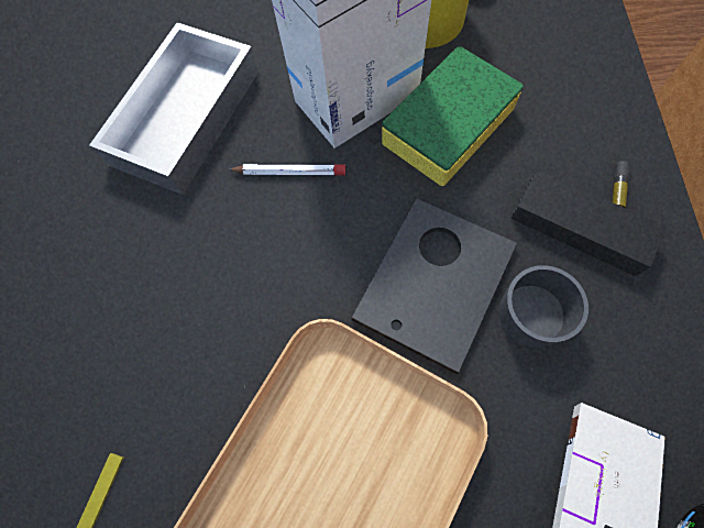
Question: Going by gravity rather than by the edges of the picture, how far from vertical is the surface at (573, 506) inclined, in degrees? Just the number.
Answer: 78

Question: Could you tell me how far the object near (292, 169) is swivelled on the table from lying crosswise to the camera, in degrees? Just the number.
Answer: 2

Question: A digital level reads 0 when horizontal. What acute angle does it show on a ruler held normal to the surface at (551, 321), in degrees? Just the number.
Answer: 90

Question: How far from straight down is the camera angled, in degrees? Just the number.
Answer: 20

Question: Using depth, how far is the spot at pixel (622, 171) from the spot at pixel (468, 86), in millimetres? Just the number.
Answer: 151

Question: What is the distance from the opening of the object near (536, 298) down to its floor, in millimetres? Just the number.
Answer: 32

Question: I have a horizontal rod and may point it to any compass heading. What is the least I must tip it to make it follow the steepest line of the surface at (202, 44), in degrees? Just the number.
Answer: 90

